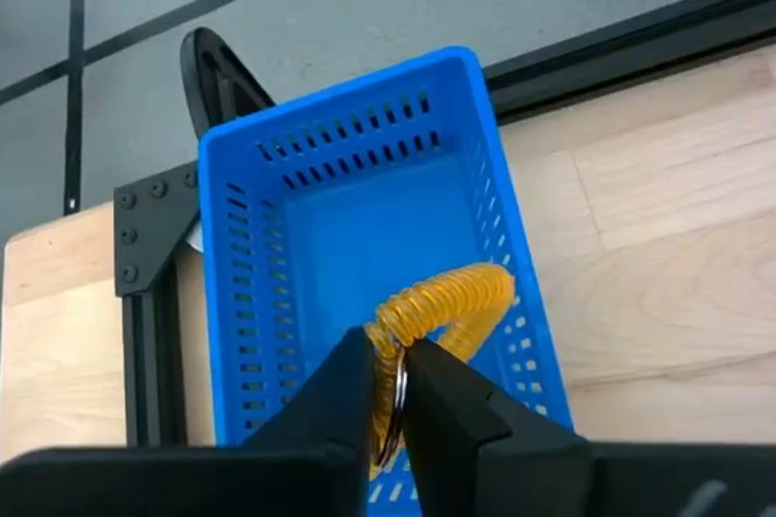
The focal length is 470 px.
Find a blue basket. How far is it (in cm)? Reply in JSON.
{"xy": [309, 229], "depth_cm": 22.2}
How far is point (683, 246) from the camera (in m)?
0.174
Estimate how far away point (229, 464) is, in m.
0.035
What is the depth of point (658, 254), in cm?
17.6
